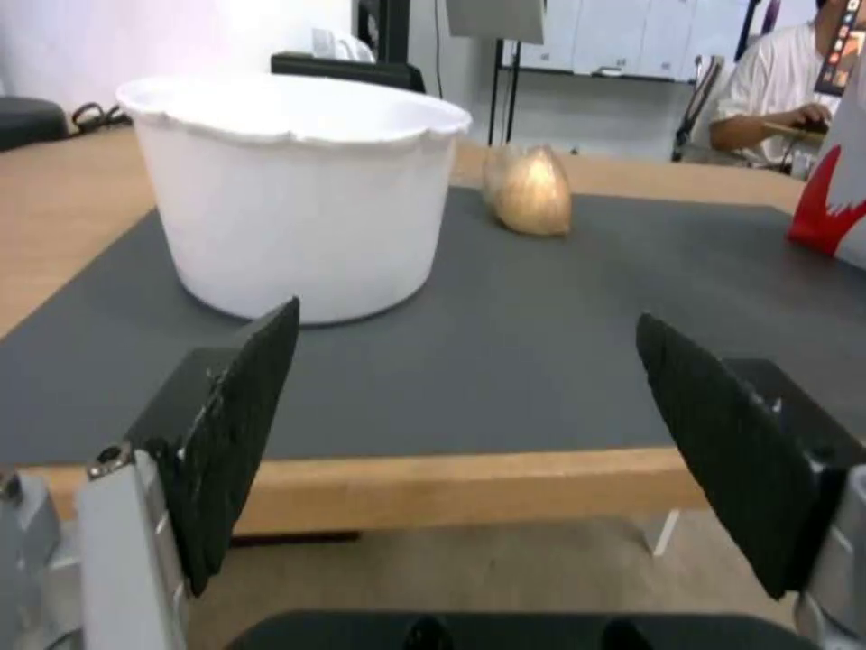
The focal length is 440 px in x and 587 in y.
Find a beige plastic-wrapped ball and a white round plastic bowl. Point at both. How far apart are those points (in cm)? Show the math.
Beige plastic-wrapped ball: pixel (530, 201), depth ≈ 43.0 cm
White round plastic bowl: pixel (302, 186), depth ≈ 23.5 cm
Gap across the image ≈ 17.0 cm
Depth gap = 43.0 - 23.5 = 19.5 cm
Total distance = sqrt(gap across the image^2 + depth gap^2) = sqrt(17.0^2 + 19.5^2) = 25.9 cm
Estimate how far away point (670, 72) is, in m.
2.934
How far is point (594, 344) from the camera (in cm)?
30.4
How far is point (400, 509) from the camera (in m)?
0.205
